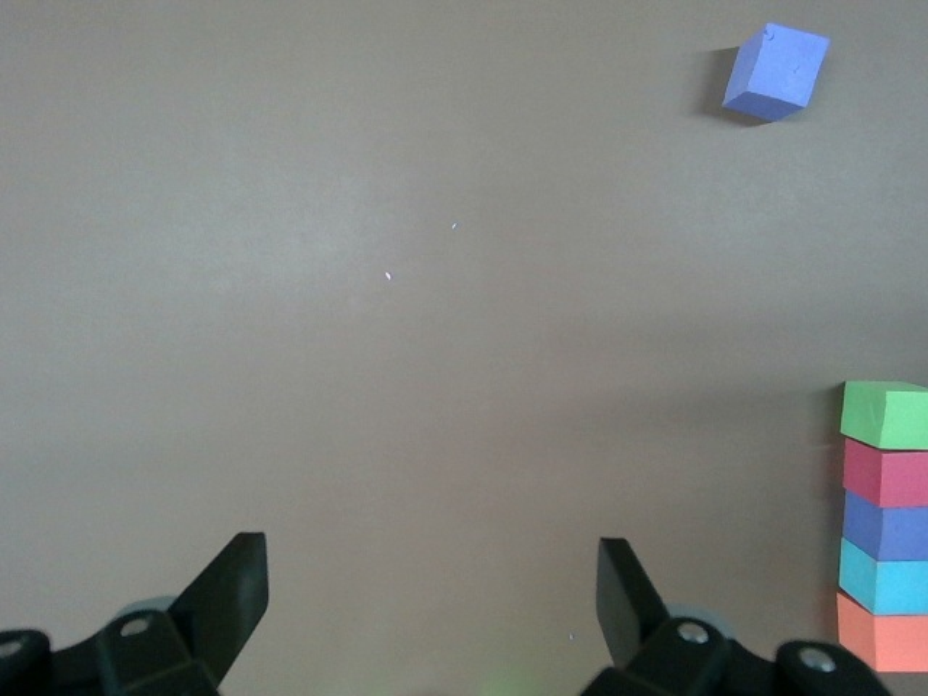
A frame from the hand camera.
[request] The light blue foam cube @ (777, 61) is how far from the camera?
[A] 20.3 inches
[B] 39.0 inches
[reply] [A] 20.3 inches
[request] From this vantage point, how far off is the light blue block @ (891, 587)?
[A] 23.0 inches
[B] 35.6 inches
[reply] [A] 23.0 inches
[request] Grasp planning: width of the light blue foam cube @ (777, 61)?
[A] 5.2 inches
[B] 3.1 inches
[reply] [B] 3.1 inches
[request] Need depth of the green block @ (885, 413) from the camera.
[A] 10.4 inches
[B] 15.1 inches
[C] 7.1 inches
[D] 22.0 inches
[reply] [D] 22.0 inches
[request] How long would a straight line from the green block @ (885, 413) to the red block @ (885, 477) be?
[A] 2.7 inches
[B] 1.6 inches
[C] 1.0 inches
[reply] [A] 2.7 inches
